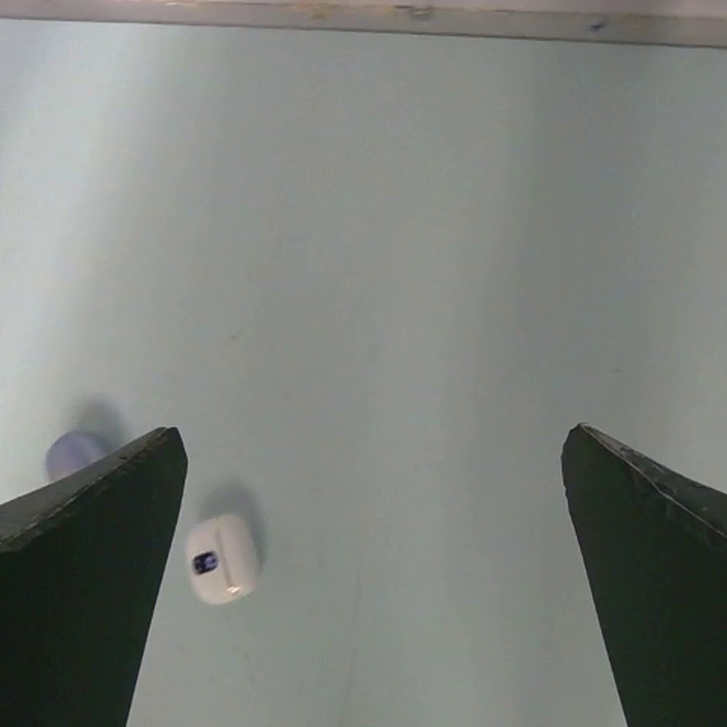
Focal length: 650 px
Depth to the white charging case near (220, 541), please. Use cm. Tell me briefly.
Somewhere near 43.1 cm.
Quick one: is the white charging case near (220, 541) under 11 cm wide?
yes
